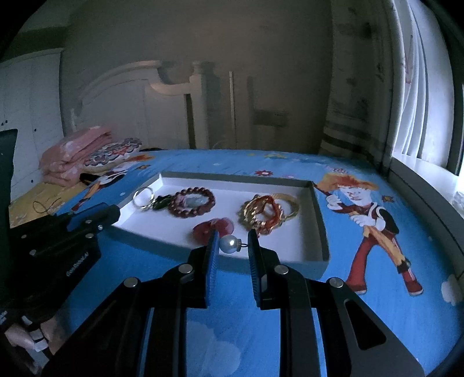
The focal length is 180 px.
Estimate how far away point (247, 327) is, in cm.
12.3
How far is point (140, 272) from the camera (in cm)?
17.5
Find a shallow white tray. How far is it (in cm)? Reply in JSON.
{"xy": [300, 241], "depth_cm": 20.9}
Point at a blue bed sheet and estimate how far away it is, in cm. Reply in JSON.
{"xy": [232, 338], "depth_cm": 11.5}
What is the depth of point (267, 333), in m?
0.117
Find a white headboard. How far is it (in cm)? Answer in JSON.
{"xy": [129, 100], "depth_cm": 97.2}
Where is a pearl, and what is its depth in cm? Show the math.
Position in the image: (229, 244)
Opposite edges: (230, 234), (230, 253)
Apparent size = 253 - 234 = 19 px
Physical size ~ 1.4 cm
Distance = focal length * physical size / apparent size = 180 * 1.4 / 19 = 13.3 cm
